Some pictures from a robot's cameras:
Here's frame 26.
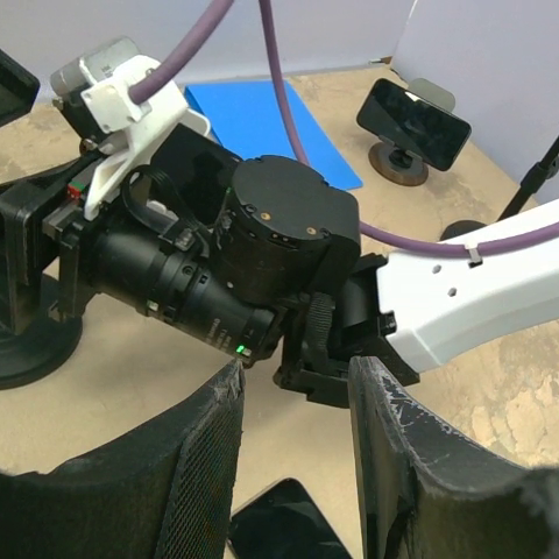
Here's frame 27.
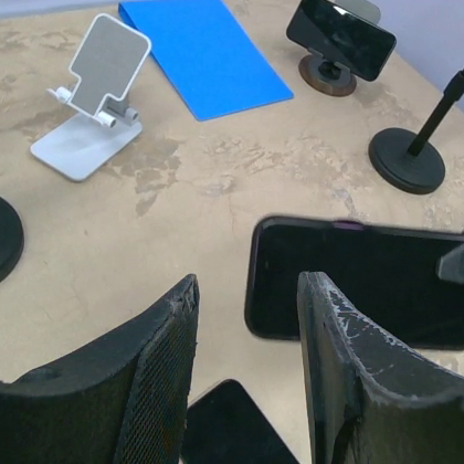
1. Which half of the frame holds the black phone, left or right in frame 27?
Right.
